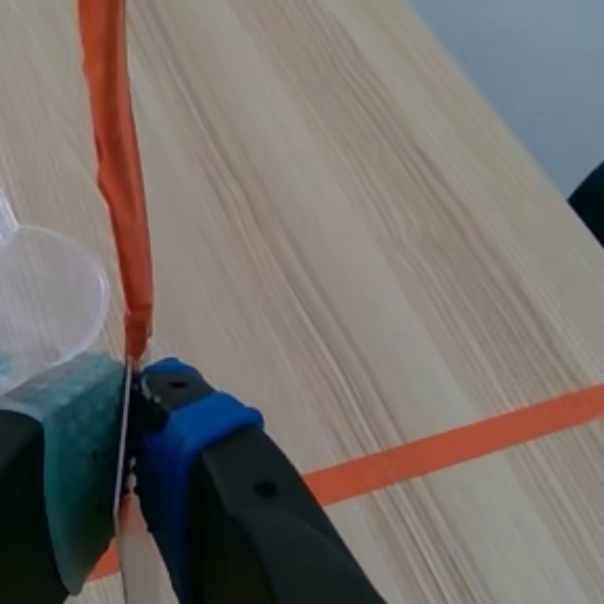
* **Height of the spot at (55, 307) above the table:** 51 millimeters
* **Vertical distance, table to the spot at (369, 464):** 0 millimeters
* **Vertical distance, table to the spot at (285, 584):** 327 millimeters
